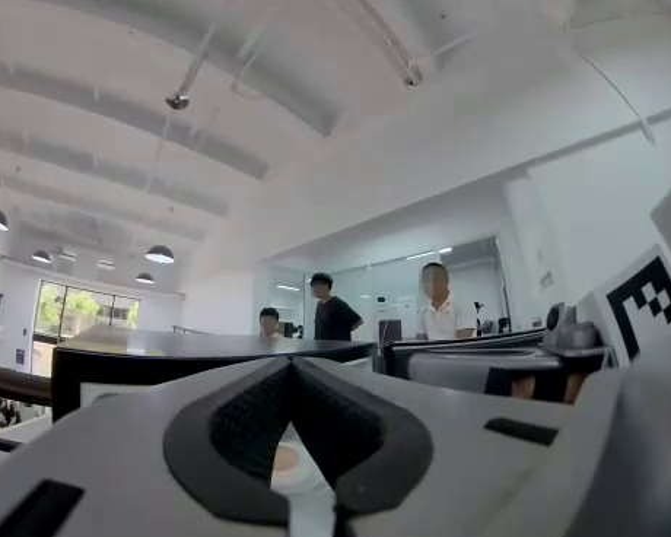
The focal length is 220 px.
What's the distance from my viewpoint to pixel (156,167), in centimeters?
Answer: 247
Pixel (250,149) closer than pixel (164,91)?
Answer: no
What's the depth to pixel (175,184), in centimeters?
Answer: 295
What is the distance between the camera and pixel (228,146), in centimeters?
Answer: 257
